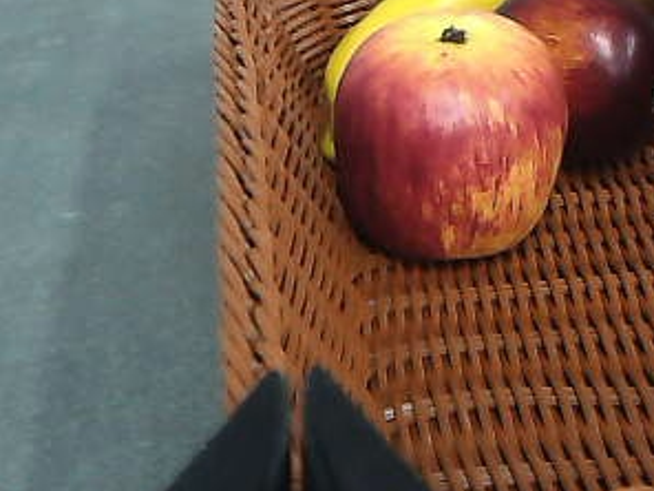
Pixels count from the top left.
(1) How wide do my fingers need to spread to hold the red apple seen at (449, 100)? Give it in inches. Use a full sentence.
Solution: The real-world width of the red apple seen at (449, 100) is close to 2.6 in.
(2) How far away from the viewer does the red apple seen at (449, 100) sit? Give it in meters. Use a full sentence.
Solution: The z-distance from the camera to the red apple seen at (449, 100) is 0.275 m.
